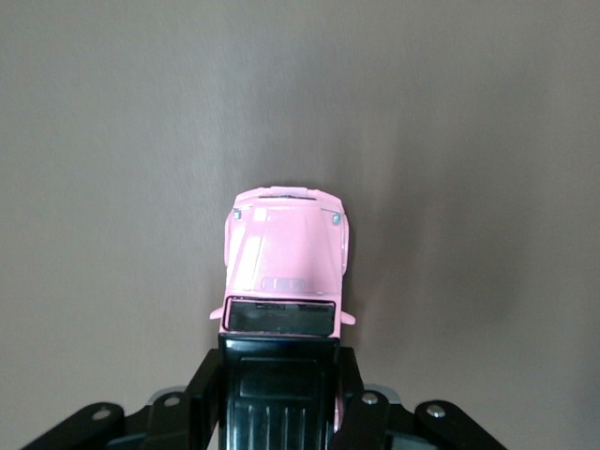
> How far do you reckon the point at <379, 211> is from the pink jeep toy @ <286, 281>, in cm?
5.4
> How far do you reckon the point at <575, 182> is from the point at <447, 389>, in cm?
11.0
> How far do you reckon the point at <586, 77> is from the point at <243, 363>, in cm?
18.2
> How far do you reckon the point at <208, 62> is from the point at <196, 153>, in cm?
3.9
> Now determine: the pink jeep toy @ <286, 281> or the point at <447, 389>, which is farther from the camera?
point at <447, 389>
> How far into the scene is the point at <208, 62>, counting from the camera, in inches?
6.1
